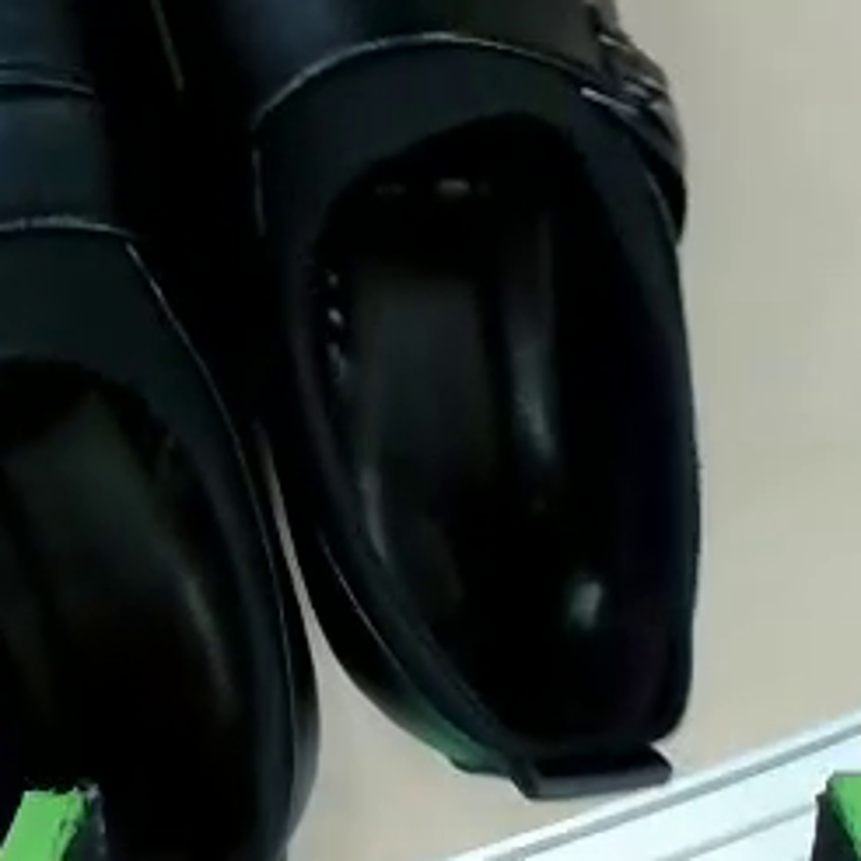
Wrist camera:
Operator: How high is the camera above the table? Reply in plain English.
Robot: The lens's height over the table is 26.0 centimeters.
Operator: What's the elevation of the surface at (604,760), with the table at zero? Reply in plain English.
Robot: Measured up from the table, the surface at (604,760) is at 10.1 centimeters.
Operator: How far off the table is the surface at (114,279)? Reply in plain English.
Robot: Measured up from the table, the surface at (114,279) is at 9.8 centimeters.
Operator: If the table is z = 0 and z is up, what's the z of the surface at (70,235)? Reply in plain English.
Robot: Relative to the table, the height of the surface at (70,235) is 9.5 centimeters.
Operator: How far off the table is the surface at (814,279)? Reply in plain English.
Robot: Relative to the table, the height of the surface at (814,279) is 0.0 centimeters.
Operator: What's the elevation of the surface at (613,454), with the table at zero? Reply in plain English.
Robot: Measured up from the table, the surface at (613,454) is at 8.1 centimeters.
